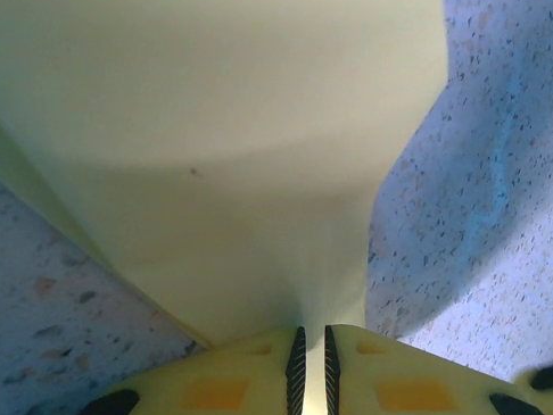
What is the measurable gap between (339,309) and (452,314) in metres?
0.066

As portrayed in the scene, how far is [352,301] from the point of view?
10.5 centimetres

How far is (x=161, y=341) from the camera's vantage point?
0.074 m

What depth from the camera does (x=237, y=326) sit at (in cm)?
8.2

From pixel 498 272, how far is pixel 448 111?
88 mm

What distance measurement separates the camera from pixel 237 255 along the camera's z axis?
2.98 inches

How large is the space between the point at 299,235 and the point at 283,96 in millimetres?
27

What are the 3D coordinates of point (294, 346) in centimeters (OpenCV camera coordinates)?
(0.3, 2.5, 8.1)

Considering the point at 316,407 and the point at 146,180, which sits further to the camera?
the point at 316,407

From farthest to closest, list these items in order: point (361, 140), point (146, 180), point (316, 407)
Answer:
point (316, 407) > point (361, 140) > point (146, 180)

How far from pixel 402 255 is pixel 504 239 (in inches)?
2.61

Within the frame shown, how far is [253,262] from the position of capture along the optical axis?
79 millimetres

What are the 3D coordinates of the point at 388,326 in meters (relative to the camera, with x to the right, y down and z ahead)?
(0.031, 0.033, 0.121)

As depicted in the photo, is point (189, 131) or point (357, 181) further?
point (357, 181)

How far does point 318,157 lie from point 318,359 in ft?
0.165

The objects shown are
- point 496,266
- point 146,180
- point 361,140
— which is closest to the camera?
point 146,180

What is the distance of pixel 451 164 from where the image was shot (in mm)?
113

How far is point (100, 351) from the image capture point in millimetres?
67

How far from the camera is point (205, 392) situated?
7.0 centimetres

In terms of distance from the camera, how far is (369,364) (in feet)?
0.234

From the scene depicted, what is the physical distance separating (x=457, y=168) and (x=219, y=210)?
75mm

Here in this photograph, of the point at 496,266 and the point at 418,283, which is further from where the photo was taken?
the point at 496,266

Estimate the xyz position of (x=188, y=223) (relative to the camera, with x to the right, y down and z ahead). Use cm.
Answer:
(-1.3, 0.2, 6.7)
